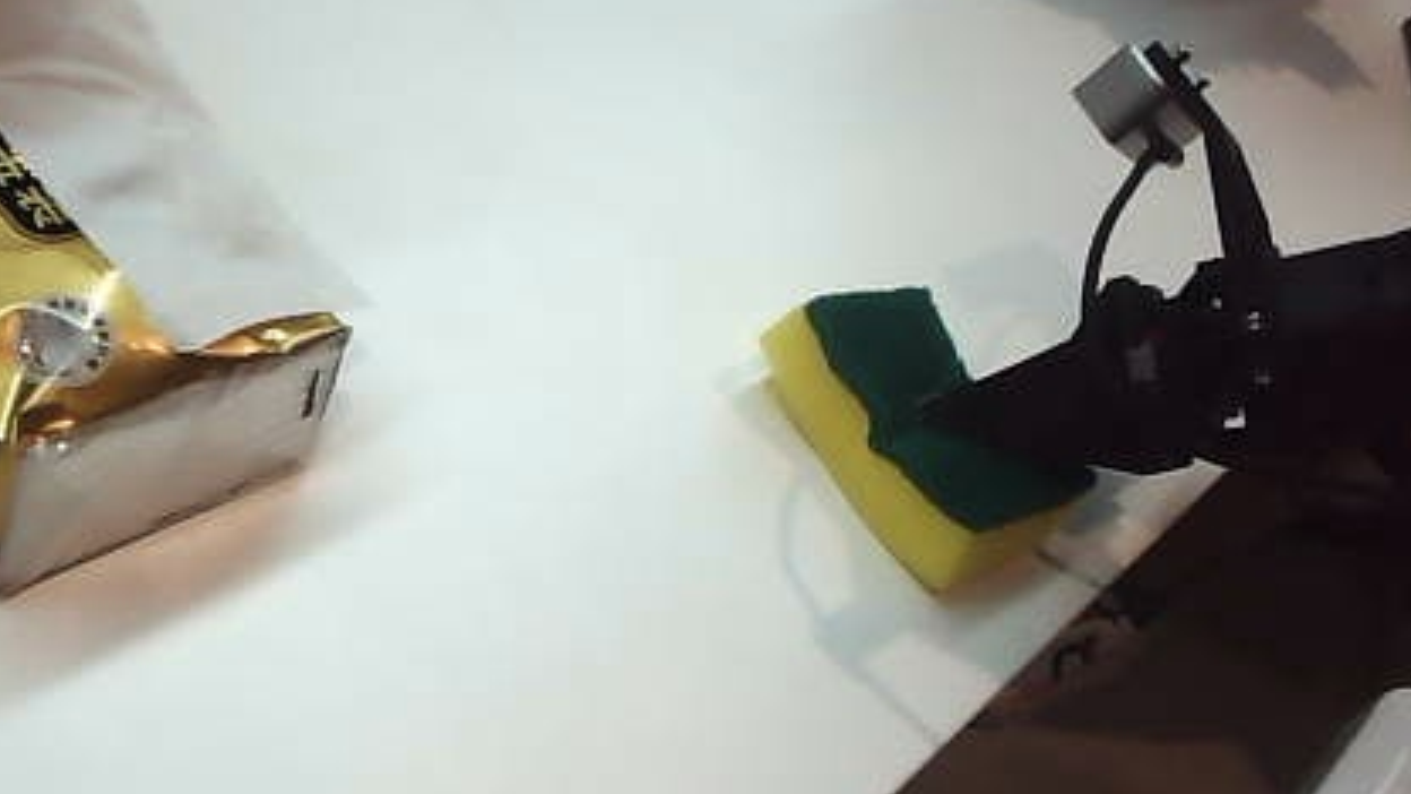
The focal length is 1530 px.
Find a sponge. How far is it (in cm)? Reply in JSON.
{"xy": [954, 503], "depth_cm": 47.6}
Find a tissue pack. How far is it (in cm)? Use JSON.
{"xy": [5, 364], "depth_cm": 35.2}
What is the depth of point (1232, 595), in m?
1.782
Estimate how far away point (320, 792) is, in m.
0.375
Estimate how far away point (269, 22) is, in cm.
56.7
